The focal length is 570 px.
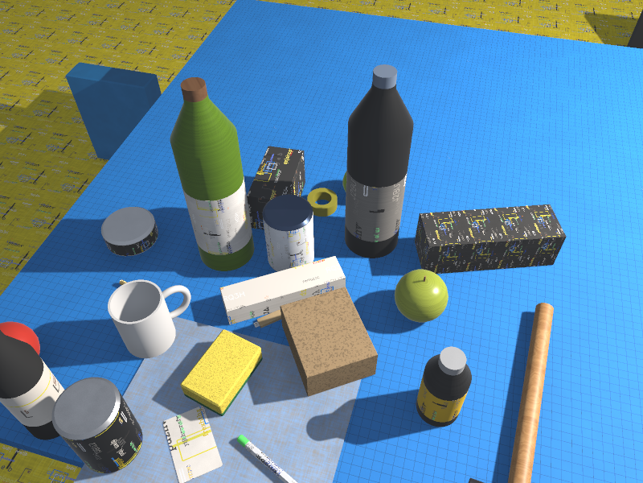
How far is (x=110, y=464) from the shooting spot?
2.196 feet

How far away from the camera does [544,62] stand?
4.214 feet

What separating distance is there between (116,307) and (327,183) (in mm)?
433

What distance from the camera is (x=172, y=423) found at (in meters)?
0.728

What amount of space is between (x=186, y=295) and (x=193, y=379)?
0.123m

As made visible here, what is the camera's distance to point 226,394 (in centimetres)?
72.2

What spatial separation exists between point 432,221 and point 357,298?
16.4 cm

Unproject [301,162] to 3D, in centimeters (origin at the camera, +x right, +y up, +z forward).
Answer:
(-3.5, 13.4, 96.2)

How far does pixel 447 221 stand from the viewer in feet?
2.848

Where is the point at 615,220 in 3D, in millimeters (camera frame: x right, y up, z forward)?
(496, 35, 959)

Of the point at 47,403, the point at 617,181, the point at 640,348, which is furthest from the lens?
the point at 617,181

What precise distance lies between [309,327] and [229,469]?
201mm

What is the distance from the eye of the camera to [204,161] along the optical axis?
0.727m

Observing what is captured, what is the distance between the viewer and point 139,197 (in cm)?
100.8

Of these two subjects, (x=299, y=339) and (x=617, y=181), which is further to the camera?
(x=617, y=181)

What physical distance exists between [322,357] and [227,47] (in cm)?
88.7

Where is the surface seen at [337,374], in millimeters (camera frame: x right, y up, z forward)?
(20, -172, 734)

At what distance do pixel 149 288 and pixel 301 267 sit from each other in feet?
0.723

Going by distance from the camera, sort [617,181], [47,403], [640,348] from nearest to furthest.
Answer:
[47,403]
[640,348]
[617,181]

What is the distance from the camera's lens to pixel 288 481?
67.1 cm

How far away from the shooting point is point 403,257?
2.990 ft

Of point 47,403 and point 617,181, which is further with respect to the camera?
point 617,181

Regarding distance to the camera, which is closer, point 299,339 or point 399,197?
point 299,339
